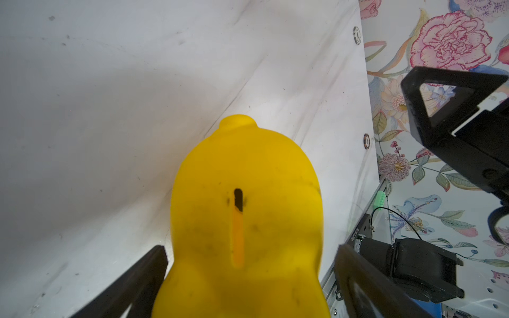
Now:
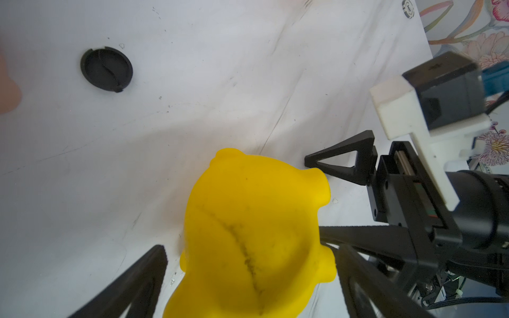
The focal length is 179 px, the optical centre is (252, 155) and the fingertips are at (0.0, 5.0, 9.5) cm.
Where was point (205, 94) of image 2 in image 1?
[137, 39]
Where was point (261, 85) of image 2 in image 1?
[217, 55]
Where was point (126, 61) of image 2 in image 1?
out of view
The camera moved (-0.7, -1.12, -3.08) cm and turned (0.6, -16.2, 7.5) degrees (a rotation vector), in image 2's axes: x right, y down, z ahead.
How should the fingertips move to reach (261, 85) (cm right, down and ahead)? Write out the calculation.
In image 1: (217, 55)
Lens distortion: small
With the camera's turn undone = (217, 55) rotated by (-0.6, 16.2, -7.5) degrees = (256, 62)
Disparity in y = 62 − 85 = -23 px
Pixels from centre = 62 − 155 = -93 px
Depth = (focal length × move down − pixels from centre × move ahead) ÷ disparity = (179 × (-1.12) − (-93) × (-3.08)) ÷ (-23) = (-200.48 − 286.44) ÷ (-23) = -486.92 ÷ (-23) = 21.2 cm
Right of the camera ≈ 1.1 cm
Down from the camera ≈ -7.7 cm
Offset = (right, down, depth) − fingertips = (1.1, -7.7, 21.2) − (0.0, 5.0, 9.5) = (1.1, -12.7, 11.7) cm
Between the fingers? no
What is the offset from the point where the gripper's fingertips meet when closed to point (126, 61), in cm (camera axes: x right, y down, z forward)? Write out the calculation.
In image 1: out of view, so can't triangulate
Depth by eye ≈ 15.6 cm
Right of the camera ≈ -11.0 cm
Down from the camera ≈ -7.6 cm
Offset = (right, down, depth) − fingertips = (-11.0, -7.6, 15.6) − (0.0, 5.0, 9.5) = (-11.0, -12.6, 6.1) cm
Between the fingers? no
